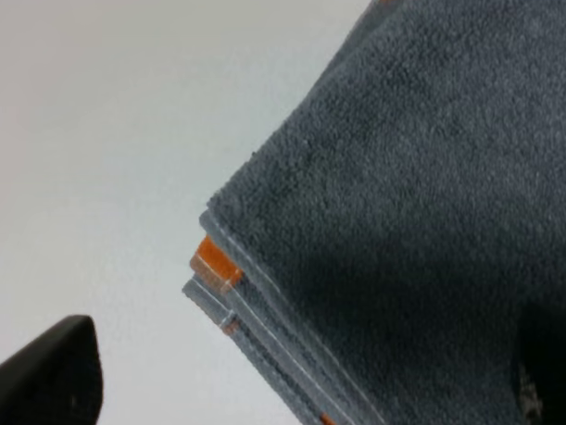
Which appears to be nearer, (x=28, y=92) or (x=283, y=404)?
(x=283, y=404)

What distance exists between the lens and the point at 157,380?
21.1 centimetres

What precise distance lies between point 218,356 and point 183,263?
36mm

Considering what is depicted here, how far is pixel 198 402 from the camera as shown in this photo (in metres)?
0.205

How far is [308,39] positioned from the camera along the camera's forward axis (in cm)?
19.0

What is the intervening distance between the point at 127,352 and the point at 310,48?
0.428 feet

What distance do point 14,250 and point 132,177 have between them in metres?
0.064

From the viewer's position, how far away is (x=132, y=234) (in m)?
0.214

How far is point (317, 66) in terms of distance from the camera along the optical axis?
0.621 ft

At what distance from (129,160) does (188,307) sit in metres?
0.060

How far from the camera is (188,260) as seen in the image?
8.11 inches

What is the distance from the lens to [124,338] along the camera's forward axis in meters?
0.216

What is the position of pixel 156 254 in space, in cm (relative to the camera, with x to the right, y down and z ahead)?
(-4.7, 1.6, 21.1)

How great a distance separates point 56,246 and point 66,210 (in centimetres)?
1.5

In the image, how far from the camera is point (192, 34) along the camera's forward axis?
0.206 metres

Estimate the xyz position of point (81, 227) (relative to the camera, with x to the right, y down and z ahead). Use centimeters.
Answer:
(-8.0, 0.6, 22.3)

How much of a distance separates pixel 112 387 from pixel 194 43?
0.133 m

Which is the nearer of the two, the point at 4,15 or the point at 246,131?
the point at 246,131

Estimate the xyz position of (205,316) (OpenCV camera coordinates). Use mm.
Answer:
(-28, 37, 204)

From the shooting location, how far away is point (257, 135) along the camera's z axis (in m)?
0.197
